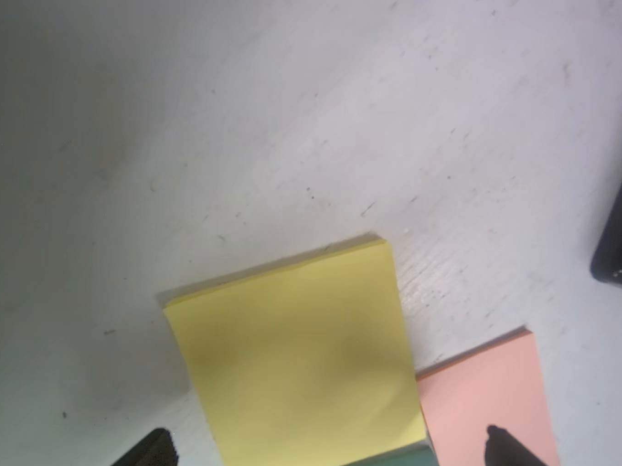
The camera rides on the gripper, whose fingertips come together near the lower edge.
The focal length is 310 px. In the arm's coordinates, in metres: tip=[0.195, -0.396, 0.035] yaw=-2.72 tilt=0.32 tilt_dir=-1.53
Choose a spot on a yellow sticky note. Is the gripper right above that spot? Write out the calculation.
Yellow sticky note: pixel (293, 339)
Spot straight below the gripper: (328, 399)
Gap right in the picture ≈ -0.013 m
Gap up in the picture ≈ 0.023 m
Picture right, in the arm's axes = (cos(yaw), sin(yaw)) = (cos(-2.72), sin(-2.72)) = (-0.912, -0.409)
Picture up, in the arm's axes = (-sin(yaw), cos(yaw)) = (0.409, -0.912)
Move = gap right * picture right + gap up * picture up = -0.013 * (-0.912, -0.409) + 0.023 * (0.409, -0.912) = (0.021, -0.016) m
New position = tip + move = (0.195, -0.396) + (0.021, -0.016) = (0.216, -0.412) m
Length of the move = sqrt(0.021^2 + (-0.016)^2) = 0.026 m
Lined up (within 0.02 m)? 0.026 >= 0.02, so no
